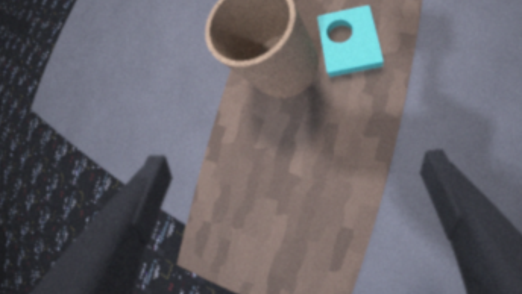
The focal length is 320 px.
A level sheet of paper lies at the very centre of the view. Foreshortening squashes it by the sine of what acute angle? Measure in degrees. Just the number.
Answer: 68
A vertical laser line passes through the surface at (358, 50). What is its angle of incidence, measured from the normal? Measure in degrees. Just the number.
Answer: 0
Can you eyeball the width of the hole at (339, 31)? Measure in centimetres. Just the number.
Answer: 2.9
